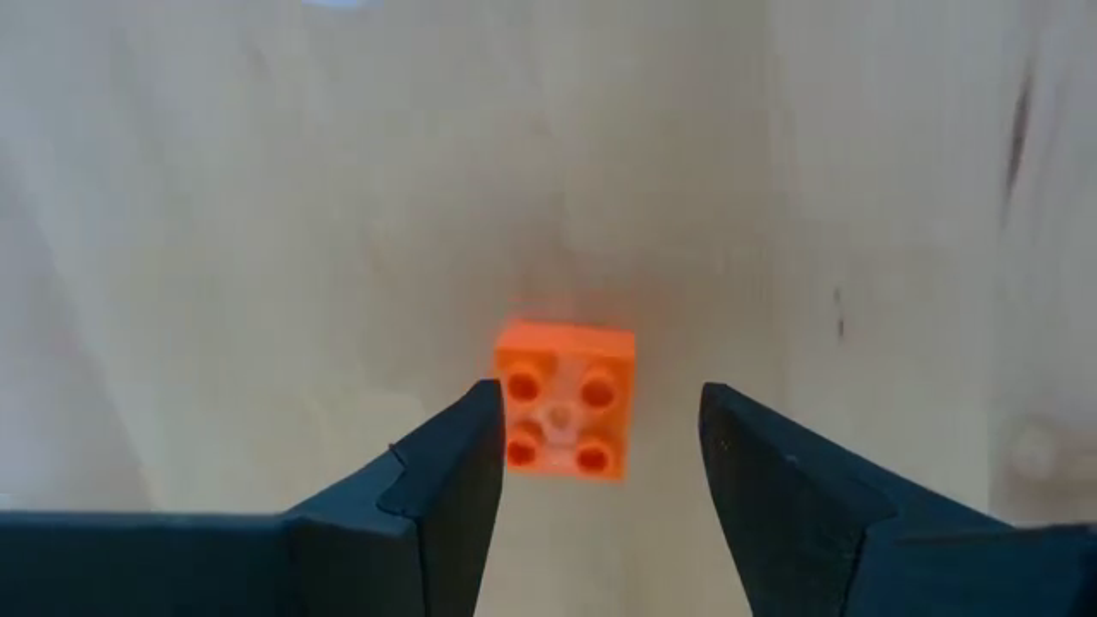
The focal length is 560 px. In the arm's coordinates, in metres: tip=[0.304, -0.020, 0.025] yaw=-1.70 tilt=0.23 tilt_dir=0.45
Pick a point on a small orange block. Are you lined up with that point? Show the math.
Small orange block: pixel (566, 365)
Where the gripper would land: (605, 402)
Offset right in the image ~ -0.008 m
Offset up in the image ~ 0.008 m
Image right, in the arm's axes = (cos(yaw), sin(yaw)) = (cos(-1.70), sin(-1.70)) = (-0.129, -0.992)
Image up, in the arm's axes = (-sin(yaw), cos(yaw)) = (0.992, -0.129)
Move = offset right * image right + offset up * image up = -0.008 * (-0.129, -0.992) + 0.008 * (0.992, -0.129) = (0.009, 0.007) m
New position = tip + move = (0.304, -0.020) + (0.009, 0.007) = (0.313, -0.013) m
Distance to move = sqrt(0.009**2 + 0.007**2) = 0.011 m
Lined up (within 0.02 m)? 0.011 < 0.02, so yes
